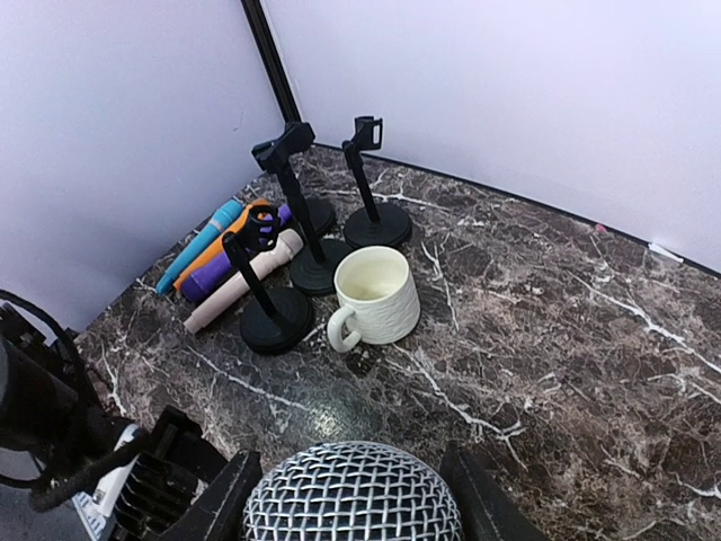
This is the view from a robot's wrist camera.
Once the image is turned upside down by a half-turn rotation, is the white mug located at <374, 282> on the right or left of the beige microphone located at <214, 301>?
A) right
B) left
B
Consider two statements: the white mug located at <374, 282> is to the right of the beige microphone located at <214, 301>, and the white mug located at <374, 282> is to the left of the beige microphone located at <214, 301>. Which statement fails, the second claim or the first claim?
A) the second claim
B) the first claim
A
